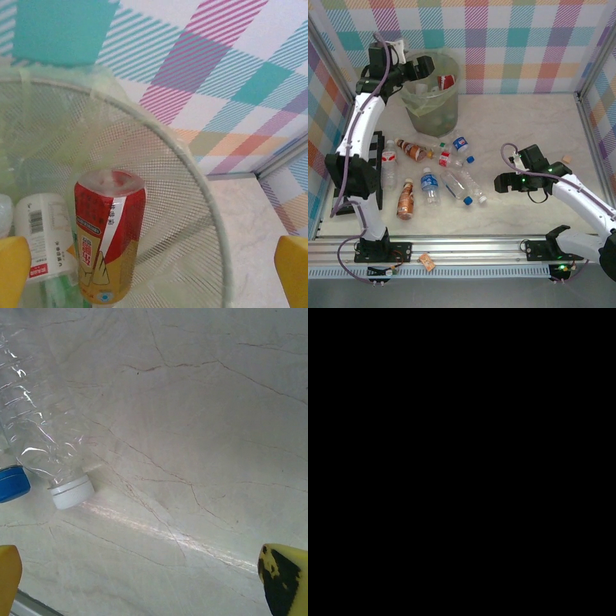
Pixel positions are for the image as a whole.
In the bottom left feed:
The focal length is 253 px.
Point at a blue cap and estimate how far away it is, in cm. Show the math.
Pixel: (7, 484)
Endpoints: (2, 469), (14, 499)
Apparent size = sqrt((14 - 2)^2 + (499 - 469)^2) = 32 px
True size: about 2.6 cm
Depth = focal length * true size / apparent size = 253 * 2.6 / 32 = 20.6 cm
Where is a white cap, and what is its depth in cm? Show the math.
Pixel: (72, 493)
Endpoints: (53, 501), (92, 484)
Apparent size = sqrt((92 - 53)^2 + (501 - 484)^2) = 43 px
True size: about 3.2 cm
Depth = focal length * true size / apparent size = 253 * 3.2 / 43 = 18.8 cm
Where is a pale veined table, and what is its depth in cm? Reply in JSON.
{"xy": [221, 404], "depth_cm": 16.9}
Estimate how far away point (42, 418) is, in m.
0.181
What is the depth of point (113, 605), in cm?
21.8
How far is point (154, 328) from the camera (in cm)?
18.0
